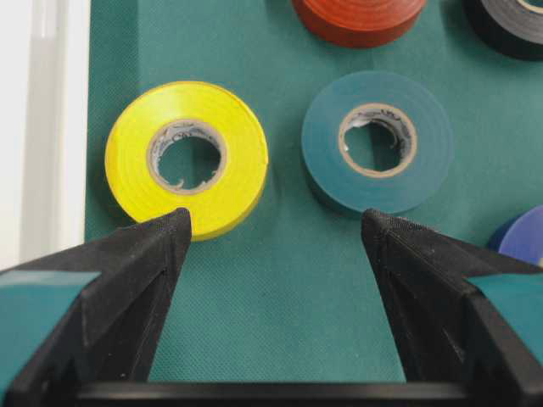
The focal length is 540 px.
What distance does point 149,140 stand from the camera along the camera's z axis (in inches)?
9.70

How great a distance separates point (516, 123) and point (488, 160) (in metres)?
0.026

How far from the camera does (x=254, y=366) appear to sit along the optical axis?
0.241m

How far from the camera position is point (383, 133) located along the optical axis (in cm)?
26.8

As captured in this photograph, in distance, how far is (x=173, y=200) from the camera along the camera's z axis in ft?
0.787

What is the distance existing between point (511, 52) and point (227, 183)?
16.2 cm

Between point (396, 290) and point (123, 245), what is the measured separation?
70mm

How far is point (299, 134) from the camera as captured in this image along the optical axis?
0.267 m

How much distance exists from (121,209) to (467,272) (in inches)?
7.29

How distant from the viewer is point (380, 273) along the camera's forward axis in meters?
0.149

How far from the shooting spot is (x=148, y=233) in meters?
0.134

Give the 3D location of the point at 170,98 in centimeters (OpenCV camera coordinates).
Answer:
(-4.2, -4.7, 25.1)

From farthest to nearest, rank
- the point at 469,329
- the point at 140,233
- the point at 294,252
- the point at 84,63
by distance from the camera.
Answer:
1. the point at 294,252
2. the point at 84,63
3. the point at 140,233
4. the point at 469,329

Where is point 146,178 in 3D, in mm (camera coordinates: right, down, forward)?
(-52, -9, 242)

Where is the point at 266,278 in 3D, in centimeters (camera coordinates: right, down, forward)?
(0.2, 3.7, 25.0)

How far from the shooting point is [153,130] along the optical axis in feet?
0.812

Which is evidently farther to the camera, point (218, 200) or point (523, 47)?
point (523, 47)

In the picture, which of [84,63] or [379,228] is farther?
[84,63]

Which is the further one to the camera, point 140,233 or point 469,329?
point 140,233

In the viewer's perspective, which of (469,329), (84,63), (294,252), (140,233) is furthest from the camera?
(294,252)

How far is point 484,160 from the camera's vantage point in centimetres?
26.7

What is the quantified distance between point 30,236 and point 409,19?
0.687ft
